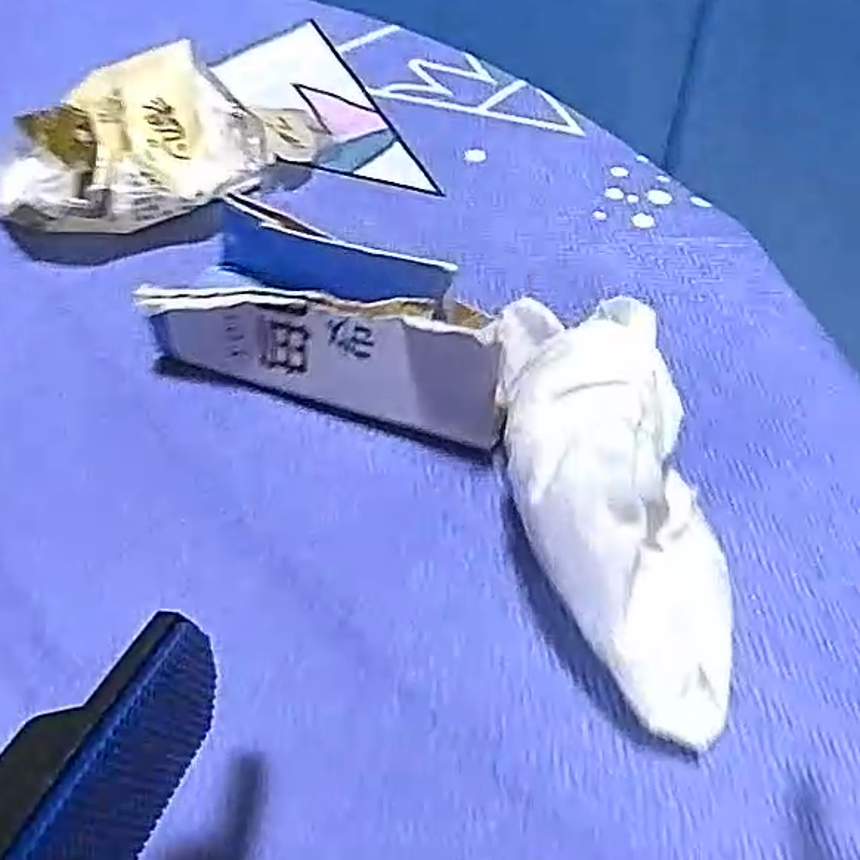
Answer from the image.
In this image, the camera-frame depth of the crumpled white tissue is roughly 148 mm.
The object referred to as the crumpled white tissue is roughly 81 mm long.
